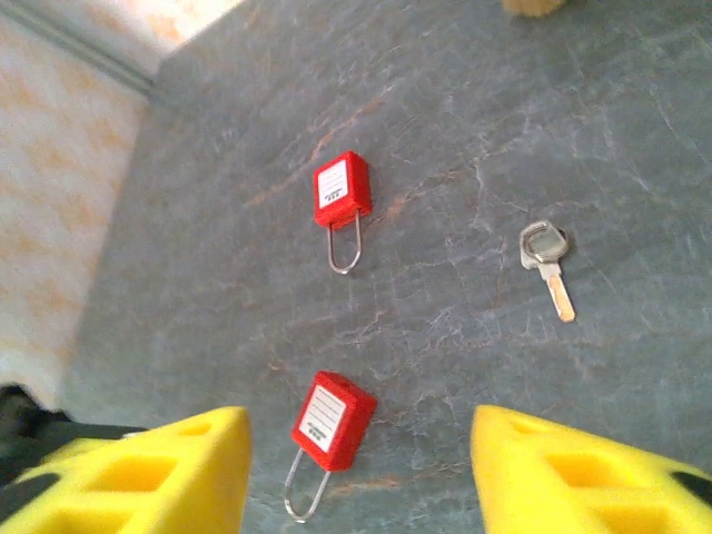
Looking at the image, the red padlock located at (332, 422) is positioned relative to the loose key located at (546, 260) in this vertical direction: down.
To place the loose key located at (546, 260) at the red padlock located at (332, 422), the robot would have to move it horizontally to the left in the image.
